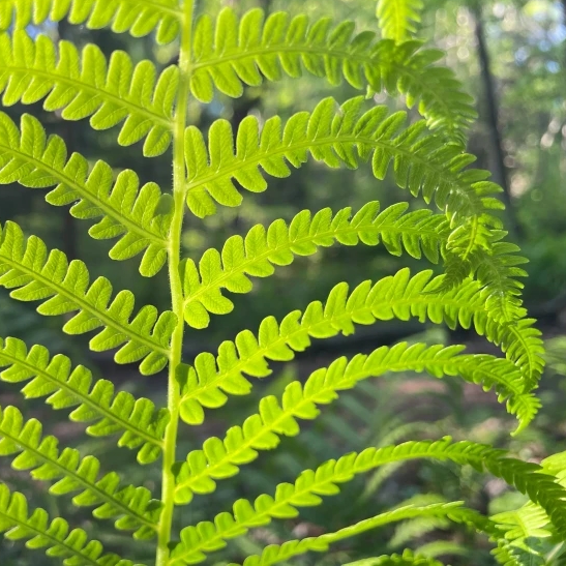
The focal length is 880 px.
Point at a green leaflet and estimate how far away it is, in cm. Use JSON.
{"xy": [343, 322], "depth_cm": 23.6}
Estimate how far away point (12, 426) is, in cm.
23.7
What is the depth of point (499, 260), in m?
0.23
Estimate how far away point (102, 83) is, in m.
0.23
